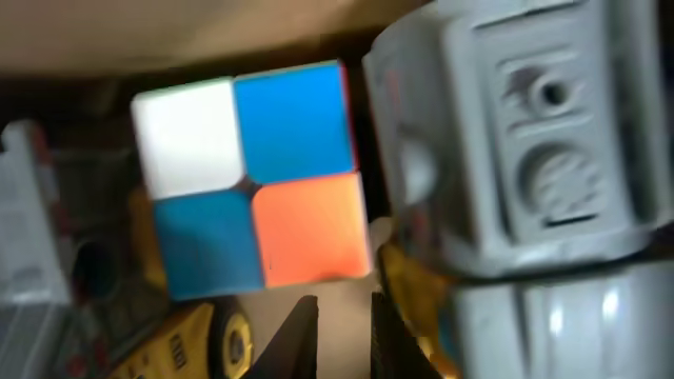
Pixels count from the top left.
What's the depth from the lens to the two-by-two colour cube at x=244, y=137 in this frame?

Roughly 78 mm.

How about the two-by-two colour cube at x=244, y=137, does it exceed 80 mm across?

No.

